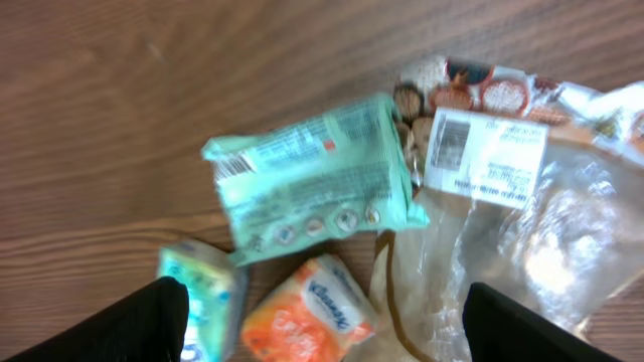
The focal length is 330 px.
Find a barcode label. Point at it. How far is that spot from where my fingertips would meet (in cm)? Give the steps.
Where the fingertips would meet: at (319, 297), depth ≈ 9.5 cm
Barcode label: at (448, 150), depth ≈ 15.7 cm
Ahead = object depth − fingertip depth = 15.7 − 9.5 = 6.2 cm
Right of the fingertips ≈ 6.1 cm
Down from the fingertips ≈ -4.9 cm
Distance = √(ahead² + right² + down²) = √(6.2² + 6.1² + (-4.9)²) = 10.0 cm
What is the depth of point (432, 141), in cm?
16.1
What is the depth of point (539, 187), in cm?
13.9
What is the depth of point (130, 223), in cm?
23.2
